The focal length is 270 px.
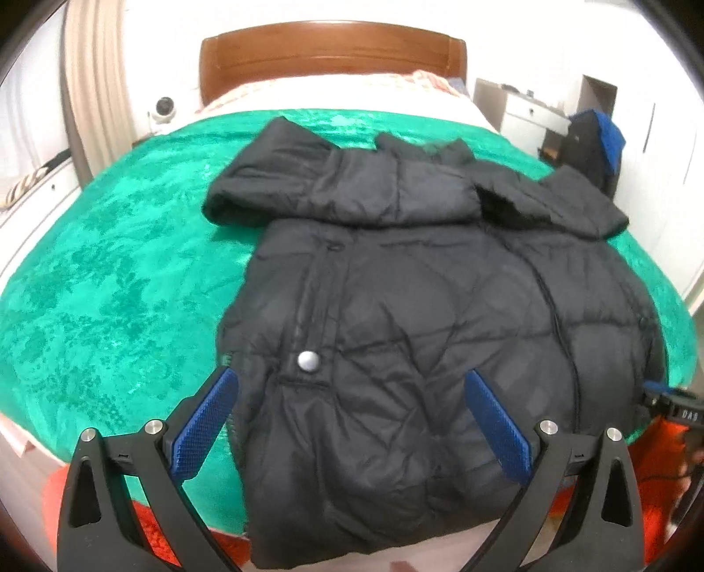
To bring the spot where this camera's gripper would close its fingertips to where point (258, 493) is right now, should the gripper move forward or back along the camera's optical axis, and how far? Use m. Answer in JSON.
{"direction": "back", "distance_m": 0.023}

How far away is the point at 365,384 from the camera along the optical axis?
0.512ft

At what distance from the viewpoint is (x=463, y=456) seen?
12.7 centimetres

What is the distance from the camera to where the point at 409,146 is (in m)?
0.47

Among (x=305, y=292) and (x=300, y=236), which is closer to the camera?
(x=305, y=292)

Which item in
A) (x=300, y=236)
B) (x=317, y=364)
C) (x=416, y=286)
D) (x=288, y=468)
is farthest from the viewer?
(x=300, y=236)

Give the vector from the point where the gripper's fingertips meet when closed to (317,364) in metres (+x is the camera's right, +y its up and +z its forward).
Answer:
(-0.020, -0.008, 0.029)

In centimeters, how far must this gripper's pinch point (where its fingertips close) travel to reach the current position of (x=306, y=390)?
4.1

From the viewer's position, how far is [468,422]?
13.6 cm

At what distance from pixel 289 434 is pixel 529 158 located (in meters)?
1.02

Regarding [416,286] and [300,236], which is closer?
[416,286]

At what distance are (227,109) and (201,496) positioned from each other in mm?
1728

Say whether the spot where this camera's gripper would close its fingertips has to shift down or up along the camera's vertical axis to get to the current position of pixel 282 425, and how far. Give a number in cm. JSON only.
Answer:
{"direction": "down", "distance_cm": 3.8}

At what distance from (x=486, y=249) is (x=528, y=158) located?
80.2 cm

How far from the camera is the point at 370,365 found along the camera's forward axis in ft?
0.53

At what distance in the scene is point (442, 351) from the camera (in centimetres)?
15.6

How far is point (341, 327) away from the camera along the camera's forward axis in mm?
173

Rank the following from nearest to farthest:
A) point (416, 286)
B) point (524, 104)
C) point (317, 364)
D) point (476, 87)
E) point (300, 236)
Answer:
point (317, 364)
point (416, 286)
point (300, 236)
point (524, 104)
point (476, 87)

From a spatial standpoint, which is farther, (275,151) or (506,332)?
(275,151)

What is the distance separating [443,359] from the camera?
0.508ft

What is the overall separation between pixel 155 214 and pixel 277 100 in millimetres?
1203

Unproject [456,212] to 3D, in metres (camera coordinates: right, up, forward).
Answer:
(0.112, 0.088, 0.267)

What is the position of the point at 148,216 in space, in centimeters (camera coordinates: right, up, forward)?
(-32.7, 12.5, 33.6)

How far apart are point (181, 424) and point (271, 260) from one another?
177 millimetres

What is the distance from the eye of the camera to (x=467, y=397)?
101mm

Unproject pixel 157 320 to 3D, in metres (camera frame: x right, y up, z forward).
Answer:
(-0.185, -0.024, 0.212)

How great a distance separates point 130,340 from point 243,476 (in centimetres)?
17.8
